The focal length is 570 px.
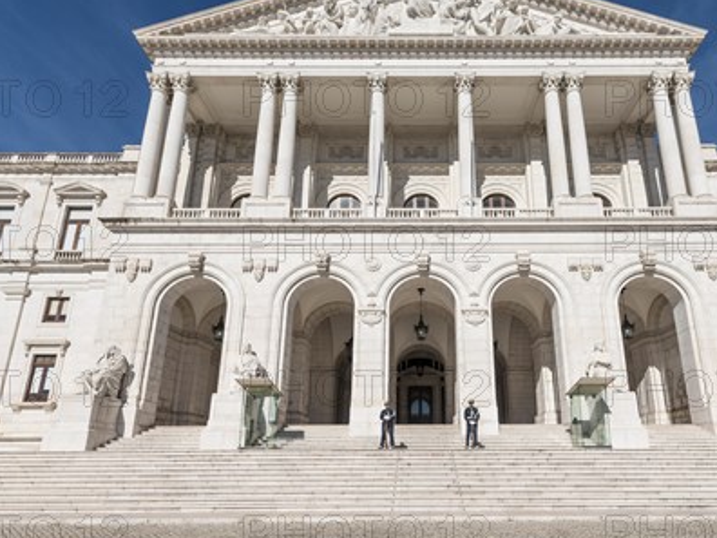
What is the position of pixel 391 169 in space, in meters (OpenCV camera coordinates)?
(1.74, -5.02, 28.59)

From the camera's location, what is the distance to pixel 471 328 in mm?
21095

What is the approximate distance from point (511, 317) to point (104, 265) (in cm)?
1954

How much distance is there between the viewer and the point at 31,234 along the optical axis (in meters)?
30.5

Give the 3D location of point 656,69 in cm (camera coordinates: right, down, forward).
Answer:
(1342, -899, 2426)

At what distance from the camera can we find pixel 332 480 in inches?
548

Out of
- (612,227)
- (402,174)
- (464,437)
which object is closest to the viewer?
(464,437)

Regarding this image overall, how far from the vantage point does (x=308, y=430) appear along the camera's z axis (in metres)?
20.3

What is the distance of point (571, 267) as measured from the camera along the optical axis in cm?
2149

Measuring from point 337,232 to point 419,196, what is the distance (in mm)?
7123

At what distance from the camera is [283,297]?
22398mm

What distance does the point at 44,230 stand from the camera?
3053 centimetres

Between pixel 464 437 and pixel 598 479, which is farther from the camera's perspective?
pixel 464 437

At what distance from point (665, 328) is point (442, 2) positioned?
18.3 meters

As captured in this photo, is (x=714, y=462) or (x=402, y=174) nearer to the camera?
(x=714, y=462)

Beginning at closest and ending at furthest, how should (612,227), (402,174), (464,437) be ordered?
(464,437) < (612,227) < (402,174)

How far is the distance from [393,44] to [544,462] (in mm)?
19086

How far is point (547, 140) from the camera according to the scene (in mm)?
25374

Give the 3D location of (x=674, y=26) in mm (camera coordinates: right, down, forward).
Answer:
(14383, -11064, 24389)

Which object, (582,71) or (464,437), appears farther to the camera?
(582,71)

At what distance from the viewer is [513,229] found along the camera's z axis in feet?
72.8

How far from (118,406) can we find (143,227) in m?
7.06

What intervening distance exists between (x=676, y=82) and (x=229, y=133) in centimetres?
2203
